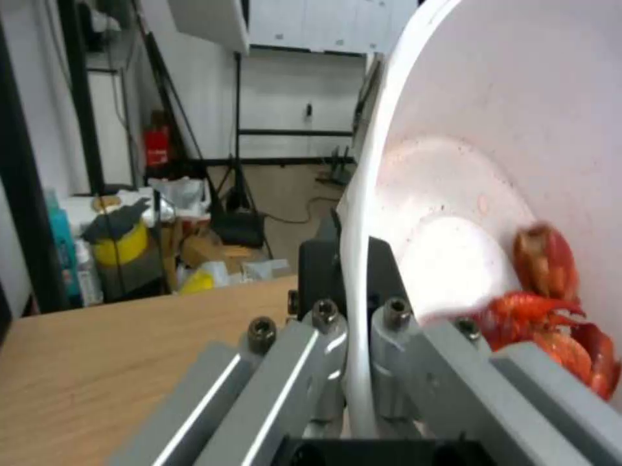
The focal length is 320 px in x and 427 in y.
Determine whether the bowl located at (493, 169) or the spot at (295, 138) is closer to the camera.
the bowl located at (493, 169)
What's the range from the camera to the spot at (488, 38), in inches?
6.8 inches
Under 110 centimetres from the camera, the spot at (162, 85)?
no
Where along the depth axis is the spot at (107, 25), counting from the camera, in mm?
1612 millimetres
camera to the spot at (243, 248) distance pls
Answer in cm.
200.0 centimetres
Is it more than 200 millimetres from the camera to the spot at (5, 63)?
yes
